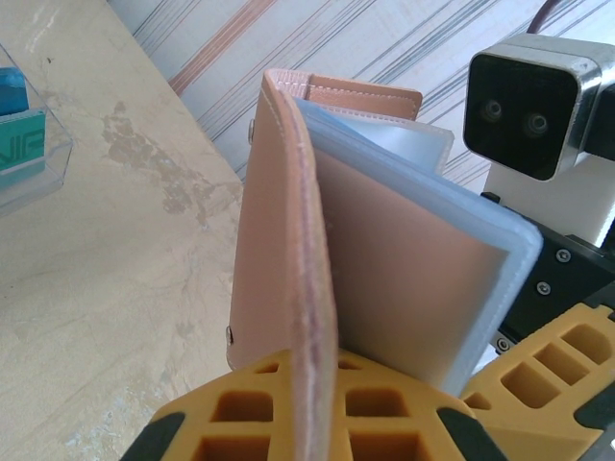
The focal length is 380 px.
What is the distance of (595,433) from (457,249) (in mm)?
64

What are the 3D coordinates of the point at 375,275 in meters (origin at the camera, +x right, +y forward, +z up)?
(0.015, 0.079, -0.010)

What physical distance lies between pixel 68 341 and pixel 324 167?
0.29 metres

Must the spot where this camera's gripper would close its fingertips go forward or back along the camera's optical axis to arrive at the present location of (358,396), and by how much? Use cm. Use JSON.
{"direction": "back", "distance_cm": 2.3}

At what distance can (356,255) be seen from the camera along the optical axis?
8.0cm

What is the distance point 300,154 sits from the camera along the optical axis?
0.08 meters

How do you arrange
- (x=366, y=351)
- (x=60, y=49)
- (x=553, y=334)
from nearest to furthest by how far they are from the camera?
1. (x=366, y=351)
2. (x=553, y=334)
3. (x=60, y=49)

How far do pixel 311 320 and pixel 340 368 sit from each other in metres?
0.02

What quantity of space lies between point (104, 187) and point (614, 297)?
418 millimetres

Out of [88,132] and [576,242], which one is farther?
[88,132]

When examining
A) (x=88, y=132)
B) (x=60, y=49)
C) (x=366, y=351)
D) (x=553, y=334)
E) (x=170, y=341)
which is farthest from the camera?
(x=60, y=49)

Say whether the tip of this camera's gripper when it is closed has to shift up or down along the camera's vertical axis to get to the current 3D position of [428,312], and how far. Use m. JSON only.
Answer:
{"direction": "up", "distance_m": 0.017}

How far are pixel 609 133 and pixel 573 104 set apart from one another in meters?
0.02

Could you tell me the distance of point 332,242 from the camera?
0.271 ft

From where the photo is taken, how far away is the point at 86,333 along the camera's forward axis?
29.5 centimetres

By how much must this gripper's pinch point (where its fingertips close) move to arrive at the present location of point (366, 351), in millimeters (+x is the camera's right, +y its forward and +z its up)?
(13, -9, 6)

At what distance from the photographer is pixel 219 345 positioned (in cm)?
40.5

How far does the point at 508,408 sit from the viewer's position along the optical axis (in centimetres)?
9.3

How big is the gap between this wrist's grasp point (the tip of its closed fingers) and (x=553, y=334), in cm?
7.3

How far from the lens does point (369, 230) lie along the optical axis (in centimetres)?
7.7

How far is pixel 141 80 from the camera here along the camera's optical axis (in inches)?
22.29

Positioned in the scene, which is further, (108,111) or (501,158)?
(108,111)

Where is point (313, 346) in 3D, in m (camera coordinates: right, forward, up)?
(0.002, 0.062, -0.019)

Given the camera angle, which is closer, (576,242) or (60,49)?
(576,242)

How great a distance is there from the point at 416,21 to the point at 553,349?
2.020 ft

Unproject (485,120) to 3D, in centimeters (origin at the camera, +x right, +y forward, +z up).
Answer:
(7.2, 14.8, 4.3)

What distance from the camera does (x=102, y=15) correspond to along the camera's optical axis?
57.4 cm
